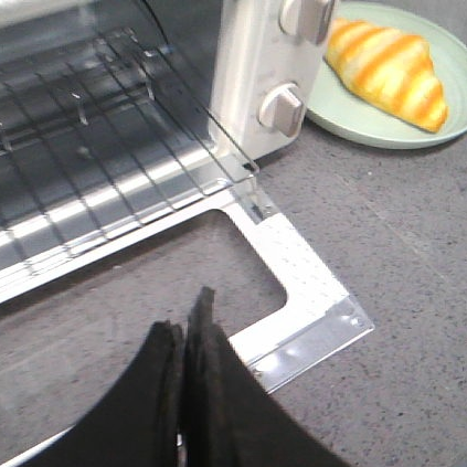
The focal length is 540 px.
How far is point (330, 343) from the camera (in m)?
0.327
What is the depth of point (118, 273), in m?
0.387
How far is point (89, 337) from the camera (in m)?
0.357
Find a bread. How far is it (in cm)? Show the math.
Position in the image: (383, 65)
Edges: (373, 104), (407, 33)
Size in the image = sqrt((407 - 373)^2 + (104 - 33)^2) = 79 px
True size ≈ 6.7 cm
Depth = focal length * true size / size in the image = 540 * 6.7 / 79 = 45.8 cm
